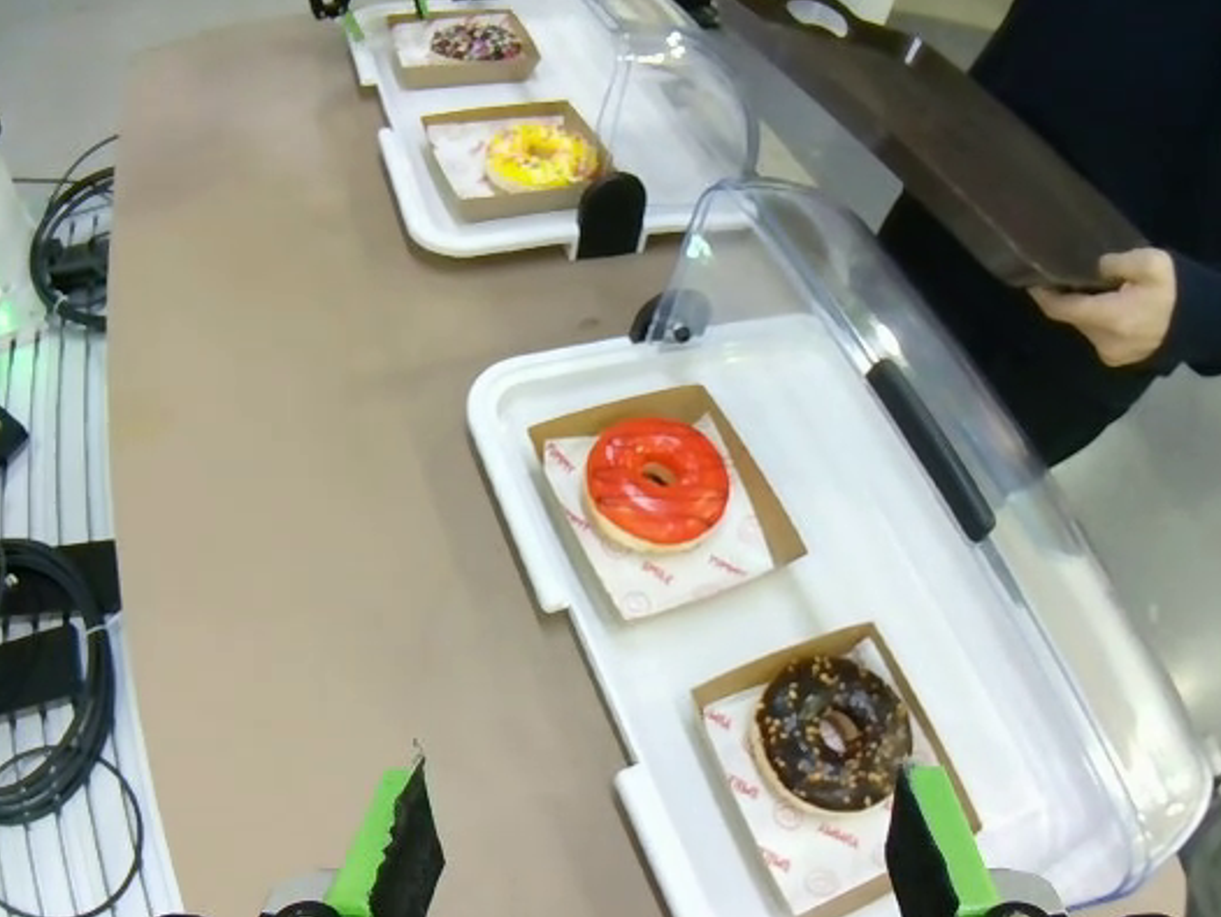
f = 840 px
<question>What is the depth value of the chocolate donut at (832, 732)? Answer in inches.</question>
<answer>17.7 in</answer>
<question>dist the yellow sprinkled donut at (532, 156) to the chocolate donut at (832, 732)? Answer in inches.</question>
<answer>20.3 in</answer>
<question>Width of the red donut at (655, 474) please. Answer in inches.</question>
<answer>3.4 in</answer>
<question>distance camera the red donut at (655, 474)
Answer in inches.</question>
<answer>20.1 in</answer>
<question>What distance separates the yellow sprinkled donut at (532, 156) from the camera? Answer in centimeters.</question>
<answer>64.9 cm</answer>
